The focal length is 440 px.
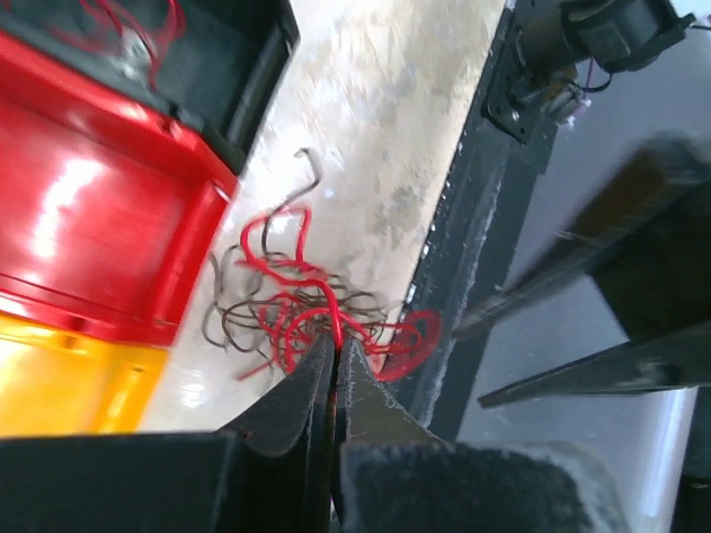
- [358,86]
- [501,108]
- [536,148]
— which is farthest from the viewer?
[536,148]

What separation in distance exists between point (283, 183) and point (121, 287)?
0.464 feet

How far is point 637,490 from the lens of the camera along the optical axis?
60.2 cm

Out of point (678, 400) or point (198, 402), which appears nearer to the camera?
point (198, 402)

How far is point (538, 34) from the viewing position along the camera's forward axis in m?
0.45

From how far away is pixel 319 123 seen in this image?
36.9 cm

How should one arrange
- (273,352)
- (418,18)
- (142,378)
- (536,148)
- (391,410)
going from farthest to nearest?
(536,148) → (418,18) → (273,352) → (142,378) → (391,410)

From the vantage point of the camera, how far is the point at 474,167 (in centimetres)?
45.3

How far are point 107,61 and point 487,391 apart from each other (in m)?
0.44

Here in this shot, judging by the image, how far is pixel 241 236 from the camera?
1.109 feet

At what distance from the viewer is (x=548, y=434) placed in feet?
1.66

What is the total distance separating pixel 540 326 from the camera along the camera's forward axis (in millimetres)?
498

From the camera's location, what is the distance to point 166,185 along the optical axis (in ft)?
1.01

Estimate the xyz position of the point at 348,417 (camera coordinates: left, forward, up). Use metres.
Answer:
(0.001, 0.080, -0.028)

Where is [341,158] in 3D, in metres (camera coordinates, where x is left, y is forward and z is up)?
(0.012, 0.380, 0.093)

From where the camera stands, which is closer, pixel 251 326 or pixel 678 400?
pixel 251 326

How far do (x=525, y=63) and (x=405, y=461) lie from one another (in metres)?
0.53

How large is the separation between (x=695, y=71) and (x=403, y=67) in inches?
22.28

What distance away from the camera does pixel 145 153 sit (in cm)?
27.8

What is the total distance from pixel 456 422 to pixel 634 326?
0.28 metres

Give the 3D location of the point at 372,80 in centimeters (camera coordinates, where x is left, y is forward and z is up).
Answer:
(-1.5, 39.5, 16.7)

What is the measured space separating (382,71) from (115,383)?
0.33 meters

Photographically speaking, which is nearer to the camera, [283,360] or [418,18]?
[283,360]
